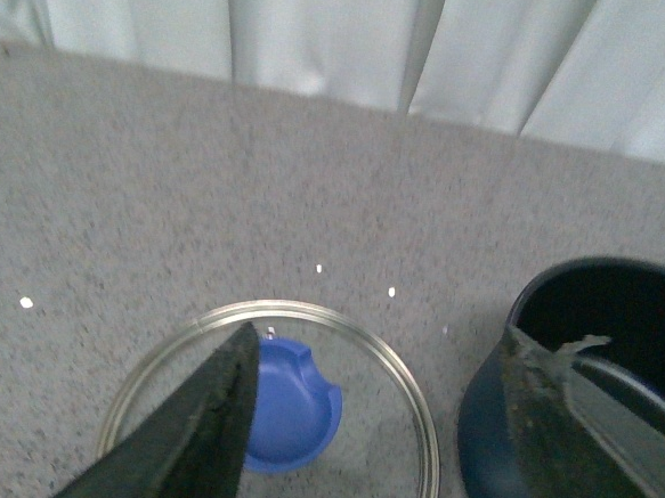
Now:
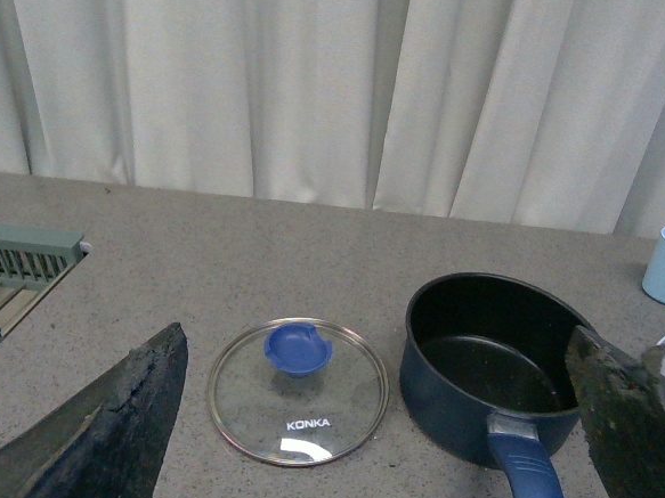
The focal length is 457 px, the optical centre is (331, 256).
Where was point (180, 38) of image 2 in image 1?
out of view
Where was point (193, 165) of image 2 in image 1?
[137, 20]
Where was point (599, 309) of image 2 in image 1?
out of view
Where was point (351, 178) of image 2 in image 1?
[383, 60]
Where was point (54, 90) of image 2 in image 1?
out of view
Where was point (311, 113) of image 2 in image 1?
out of view
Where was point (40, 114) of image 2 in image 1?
out of view
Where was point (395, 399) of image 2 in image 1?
[447, 481]
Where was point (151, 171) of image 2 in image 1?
[74, 24]
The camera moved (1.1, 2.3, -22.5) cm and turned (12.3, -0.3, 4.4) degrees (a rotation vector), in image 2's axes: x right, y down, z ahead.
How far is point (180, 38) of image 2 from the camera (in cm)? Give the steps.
Match in image 1: out of view, so can't triangulate
Depth by eye ≈ 61.9 cm
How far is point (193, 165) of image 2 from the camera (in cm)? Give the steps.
Match in image 1: (137, 20)
Lens distortion: small
Corrected for the turn = (137, 20) rotated by (-12.3, 0.3, -4.4) degrees = (142, 147)
Disparity in x = 142 - 193 = -51 px
Pixels from centre = 142 - 331 = -189 px
Depth = (focal length * move right - pixels from centre * move ahead) / disparity = (457 * 1.1 - (-189) * (-22.5)) / (-51) = (502.7 - 4252.5) / (-51) = -3749.8 / (-51) = 73.5 cm
